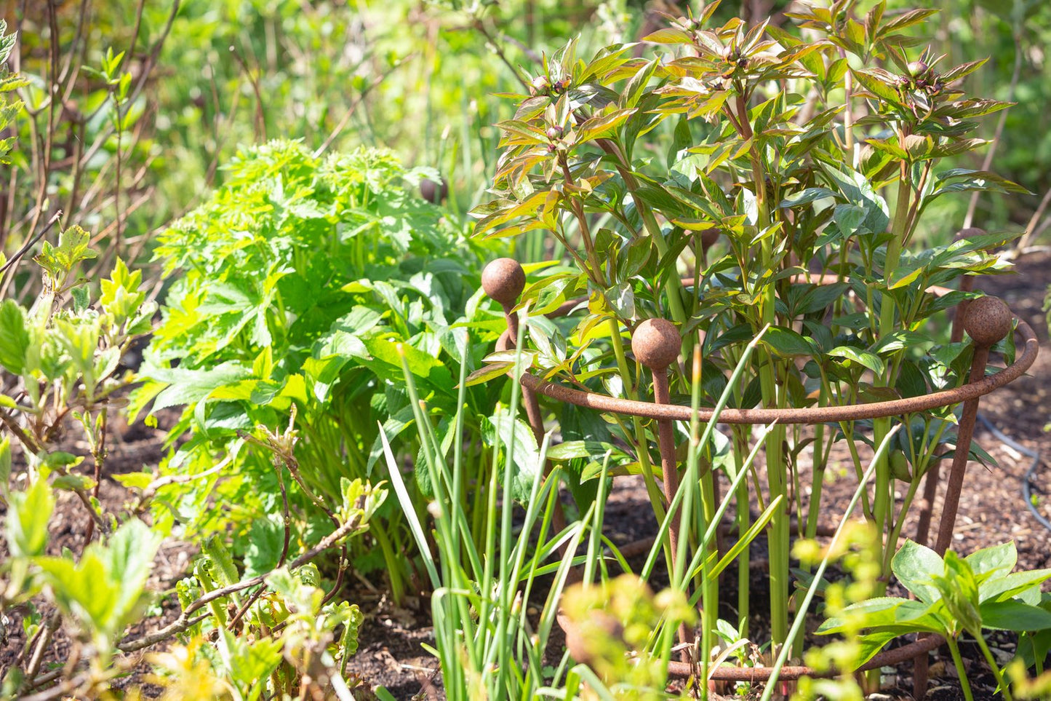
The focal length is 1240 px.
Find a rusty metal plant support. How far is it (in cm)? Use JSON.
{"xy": [663, 355], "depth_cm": 84.9}
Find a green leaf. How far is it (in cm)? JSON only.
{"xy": [105, 582], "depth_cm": 66.8}
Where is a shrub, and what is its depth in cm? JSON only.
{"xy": [302, 340], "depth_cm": 119.6}
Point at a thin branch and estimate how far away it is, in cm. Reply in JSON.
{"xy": [234, 589], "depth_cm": 86.2}
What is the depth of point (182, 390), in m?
1.073
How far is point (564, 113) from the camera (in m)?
0.852
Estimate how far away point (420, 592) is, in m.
1.220
